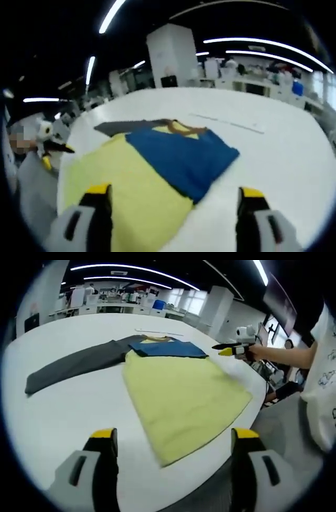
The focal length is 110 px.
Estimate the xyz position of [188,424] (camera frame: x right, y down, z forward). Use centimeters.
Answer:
(2.6, 7.3, 18.4)

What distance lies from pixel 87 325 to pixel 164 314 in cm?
236.1

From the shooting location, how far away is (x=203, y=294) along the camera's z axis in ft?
13.916

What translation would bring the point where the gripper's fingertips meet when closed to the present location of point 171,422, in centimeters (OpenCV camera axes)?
(0.0, 1.5, 5.5)

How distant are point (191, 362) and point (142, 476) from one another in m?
0.348

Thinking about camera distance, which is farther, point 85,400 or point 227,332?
point 227,332

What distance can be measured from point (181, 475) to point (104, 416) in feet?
0.477

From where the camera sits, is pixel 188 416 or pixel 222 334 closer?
pixel 188 416

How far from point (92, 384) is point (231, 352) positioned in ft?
1.344

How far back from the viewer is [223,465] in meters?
0.135

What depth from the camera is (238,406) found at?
0.270 m

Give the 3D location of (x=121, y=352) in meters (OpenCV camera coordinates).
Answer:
(-0.149, -0.087, 0.283)

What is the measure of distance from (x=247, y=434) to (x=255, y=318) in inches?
217.57

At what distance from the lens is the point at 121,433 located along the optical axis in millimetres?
136

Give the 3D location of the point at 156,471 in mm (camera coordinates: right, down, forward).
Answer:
(-23, 116, 110)

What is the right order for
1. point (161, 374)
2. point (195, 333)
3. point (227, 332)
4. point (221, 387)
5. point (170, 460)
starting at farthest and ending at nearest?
1. point (227, 332)
2. point (195, 333)
3. point (221, 387)
4. point (161, 374)
5. point (170, 460)

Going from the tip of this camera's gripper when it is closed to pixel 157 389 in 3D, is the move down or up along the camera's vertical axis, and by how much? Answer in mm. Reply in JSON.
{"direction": "up", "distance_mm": 37}

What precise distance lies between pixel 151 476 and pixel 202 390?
0.219 metres

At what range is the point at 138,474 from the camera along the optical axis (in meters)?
0.100

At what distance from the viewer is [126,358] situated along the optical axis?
0.267m

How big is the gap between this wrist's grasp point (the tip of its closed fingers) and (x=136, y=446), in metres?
0.061

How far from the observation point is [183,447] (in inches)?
5.87

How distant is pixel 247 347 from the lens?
0.334m

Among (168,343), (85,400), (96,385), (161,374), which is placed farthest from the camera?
(168,343)

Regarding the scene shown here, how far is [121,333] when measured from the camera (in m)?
0.410

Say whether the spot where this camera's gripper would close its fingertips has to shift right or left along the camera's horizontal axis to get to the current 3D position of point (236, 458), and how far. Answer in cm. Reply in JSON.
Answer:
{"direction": "right", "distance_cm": 5.3}

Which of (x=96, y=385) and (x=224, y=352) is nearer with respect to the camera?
(x=96, y=385)
